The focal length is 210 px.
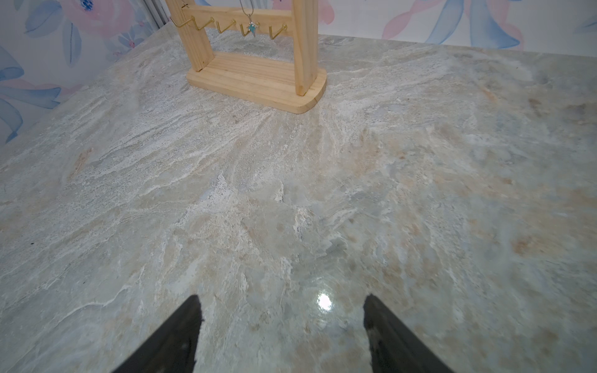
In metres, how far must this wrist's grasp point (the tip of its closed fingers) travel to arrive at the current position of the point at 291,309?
0.095

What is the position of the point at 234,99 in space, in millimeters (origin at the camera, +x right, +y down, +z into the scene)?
(-84, -133, 342)

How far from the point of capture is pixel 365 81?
315mm

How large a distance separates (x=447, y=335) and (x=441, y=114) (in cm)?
22.7

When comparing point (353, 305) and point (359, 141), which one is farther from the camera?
point (359, 141)

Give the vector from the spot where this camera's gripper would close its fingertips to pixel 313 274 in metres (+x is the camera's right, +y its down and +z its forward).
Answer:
(0.025, 0.023, 0.094)

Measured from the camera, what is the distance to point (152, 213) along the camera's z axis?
250 millimetres

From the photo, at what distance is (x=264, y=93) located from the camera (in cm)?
31.9

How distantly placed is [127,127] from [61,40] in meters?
0.316

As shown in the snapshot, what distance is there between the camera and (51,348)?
0.623ft

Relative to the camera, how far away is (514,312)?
155mm

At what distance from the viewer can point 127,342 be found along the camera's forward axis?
0.183 meters

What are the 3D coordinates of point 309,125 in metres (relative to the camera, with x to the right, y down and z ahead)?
(0.033, -0.078, 0.285)

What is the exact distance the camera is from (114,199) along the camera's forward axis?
27.1cm

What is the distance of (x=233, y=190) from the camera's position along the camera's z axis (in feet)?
0.818

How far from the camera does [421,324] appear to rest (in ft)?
0.522

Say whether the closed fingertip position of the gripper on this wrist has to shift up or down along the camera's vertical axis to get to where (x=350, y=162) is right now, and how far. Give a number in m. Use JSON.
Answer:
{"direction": "up", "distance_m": 0.076}

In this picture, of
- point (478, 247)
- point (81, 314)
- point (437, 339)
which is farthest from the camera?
point (81, 314)

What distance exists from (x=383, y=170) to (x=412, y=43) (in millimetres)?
263

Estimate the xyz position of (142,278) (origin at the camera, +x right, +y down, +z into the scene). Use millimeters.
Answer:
(-145, 86, 212)

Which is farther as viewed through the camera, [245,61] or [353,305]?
[245,61]

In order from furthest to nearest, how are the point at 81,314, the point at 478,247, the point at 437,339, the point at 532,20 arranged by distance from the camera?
the point at 532,20 → the point at 81,314 → the point at 478,247 → the point at 437,339

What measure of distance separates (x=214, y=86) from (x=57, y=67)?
1.315ft

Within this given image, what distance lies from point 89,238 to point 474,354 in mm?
380

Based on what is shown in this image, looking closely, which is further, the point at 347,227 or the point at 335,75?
the point at 335,75

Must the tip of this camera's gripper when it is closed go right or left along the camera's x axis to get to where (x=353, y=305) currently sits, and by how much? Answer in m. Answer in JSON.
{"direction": "right", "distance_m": 0.055}
